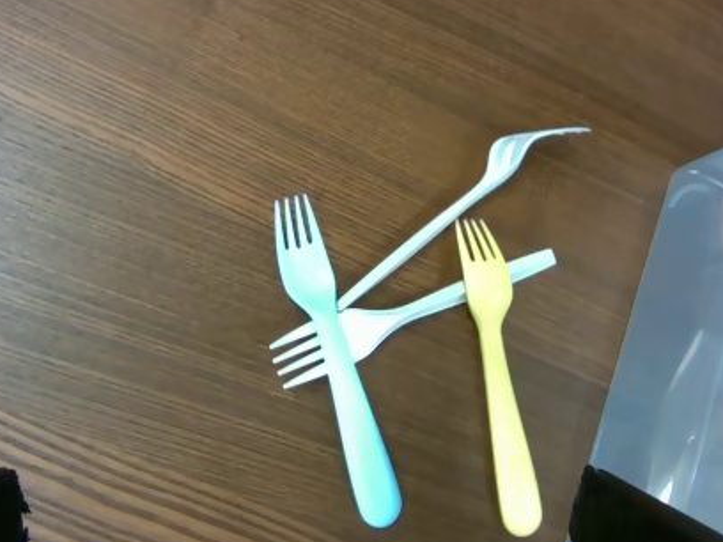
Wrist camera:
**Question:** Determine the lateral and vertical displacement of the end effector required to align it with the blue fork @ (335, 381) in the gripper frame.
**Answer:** 1.7 cm right and 8.1 cm down

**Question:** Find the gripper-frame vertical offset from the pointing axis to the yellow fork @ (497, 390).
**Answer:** 9.7 cm down

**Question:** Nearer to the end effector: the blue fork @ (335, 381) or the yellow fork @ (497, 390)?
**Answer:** the blue fork

